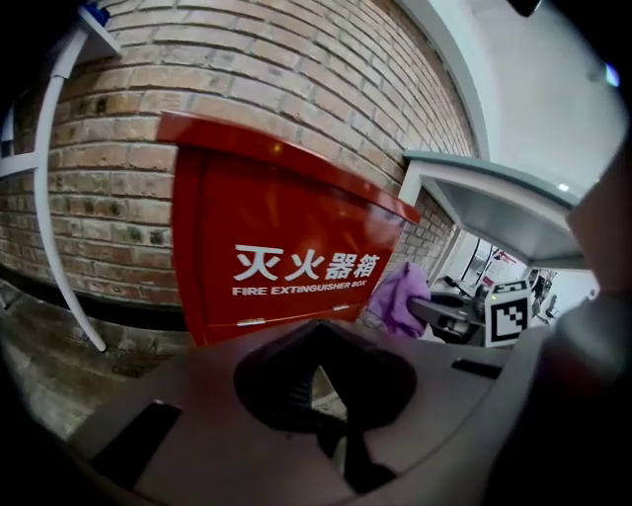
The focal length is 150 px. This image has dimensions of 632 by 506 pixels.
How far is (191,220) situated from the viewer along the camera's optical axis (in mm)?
102

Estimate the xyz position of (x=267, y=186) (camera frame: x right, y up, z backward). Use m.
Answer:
(-0.043, 0.054, -0.119)

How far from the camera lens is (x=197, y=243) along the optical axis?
112 mm

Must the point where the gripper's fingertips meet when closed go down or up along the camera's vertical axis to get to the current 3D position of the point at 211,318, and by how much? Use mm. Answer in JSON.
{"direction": "down", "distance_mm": 33}

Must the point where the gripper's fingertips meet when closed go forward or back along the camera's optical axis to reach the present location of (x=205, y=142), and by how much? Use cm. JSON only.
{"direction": "back", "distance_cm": 3.5}

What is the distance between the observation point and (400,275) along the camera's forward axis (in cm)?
27.5

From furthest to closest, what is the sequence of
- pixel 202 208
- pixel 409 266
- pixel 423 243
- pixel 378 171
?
pixel 423 243 → pixel 378 171 → pixel 409 266 → pixel 202 208

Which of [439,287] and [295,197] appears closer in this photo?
[295,197]

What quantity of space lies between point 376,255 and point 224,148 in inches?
9.63

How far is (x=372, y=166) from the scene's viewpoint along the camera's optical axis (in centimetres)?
42.3

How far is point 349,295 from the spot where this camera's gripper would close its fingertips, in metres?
0.170

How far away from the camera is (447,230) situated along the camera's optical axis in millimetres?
1038

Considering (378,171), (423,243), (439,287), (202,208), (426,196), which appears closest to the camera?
(202,208)

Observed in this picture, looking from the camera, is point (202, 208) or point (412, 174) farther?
point (412, 174)

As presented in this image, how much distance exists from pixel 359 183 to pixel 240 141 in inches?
4.69

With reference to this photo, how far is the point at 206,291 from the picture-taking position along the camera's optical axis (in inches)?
5.35

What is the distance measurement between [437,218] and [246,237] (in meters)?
1.125

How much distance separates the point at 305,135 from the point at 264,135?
28.0cm

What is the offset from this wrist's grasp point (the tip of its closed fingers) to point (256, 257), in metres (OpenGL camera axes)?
(-0.070, 0.045, -0.036)

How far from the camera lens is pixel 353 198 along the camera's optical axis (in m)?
0.165

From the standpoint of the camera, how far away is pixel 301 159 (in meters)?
0.112

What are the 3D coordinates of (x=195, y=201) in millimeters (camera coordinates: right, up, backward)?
(-98, 39, -97)

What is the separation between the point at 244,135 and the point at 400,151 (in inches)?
22.54

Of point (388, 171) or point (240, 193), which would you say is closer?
point (240, 193)

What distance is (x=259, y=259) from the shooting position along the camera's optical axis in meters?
0.148

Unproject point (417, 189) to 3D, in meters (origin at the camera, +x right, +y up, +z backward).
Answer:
(0.365, 0.219, -0.462)

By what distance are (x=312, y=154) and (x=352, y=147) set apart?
0.339 meters
